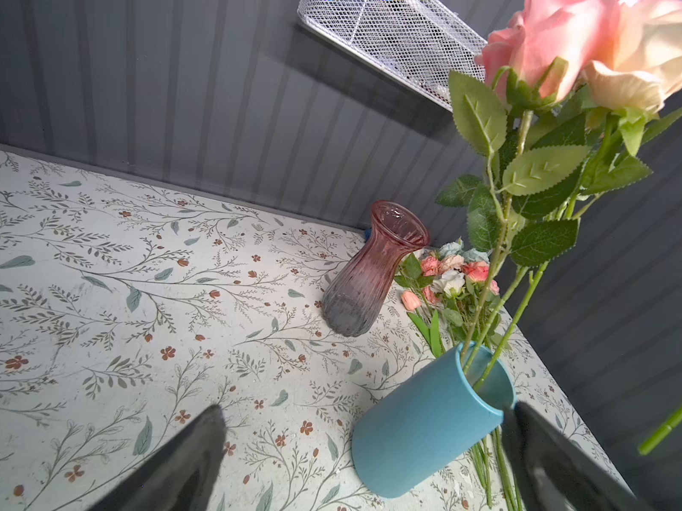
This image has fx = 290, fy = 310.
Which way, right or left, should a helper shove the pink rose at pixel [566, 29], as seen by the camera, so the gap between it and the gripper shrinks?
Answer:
Left.
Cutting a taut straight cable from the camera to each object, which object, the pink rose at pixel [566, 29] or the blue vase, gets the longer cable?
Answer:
The blue vase.
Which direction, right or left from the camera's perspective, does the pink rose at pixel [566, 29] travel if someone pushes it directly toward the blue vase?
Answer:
Left.
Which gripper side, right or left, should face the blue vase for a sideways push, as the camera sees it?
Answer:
Right.
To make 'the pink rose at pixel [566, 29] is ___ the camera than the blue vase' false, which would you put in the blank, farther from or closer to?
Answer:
Farther from.
